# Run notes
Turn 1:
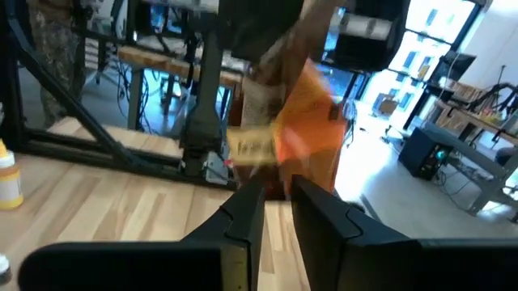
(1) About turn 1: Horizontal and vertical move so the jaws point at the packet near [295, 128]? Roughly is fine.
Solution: 4 mm right, 25 mm up
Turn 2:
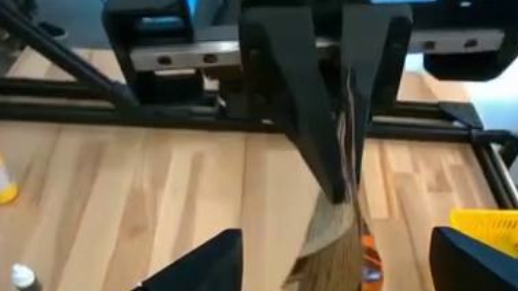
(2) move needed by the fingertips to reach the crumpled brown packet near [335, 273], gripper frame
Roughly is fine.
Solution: 0 mm left, 29 mm down, 34 mm forward
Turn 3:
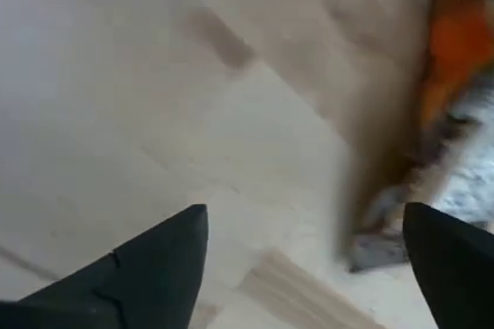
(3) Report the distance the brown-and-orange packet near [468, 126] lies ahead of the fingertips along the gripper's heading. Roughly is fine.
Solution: roughly 24 mm
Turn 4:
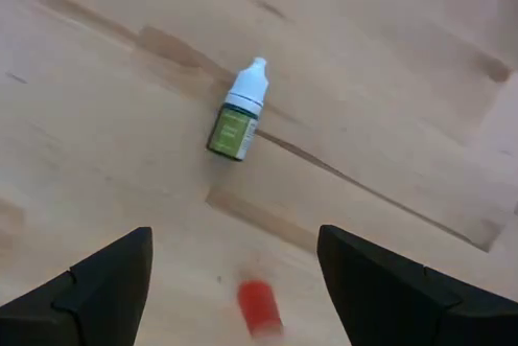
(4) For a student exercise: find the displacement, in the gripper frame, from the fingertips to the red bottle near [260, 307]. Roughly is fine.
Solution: 14 mm right, 59 mm down, 40 mm forward
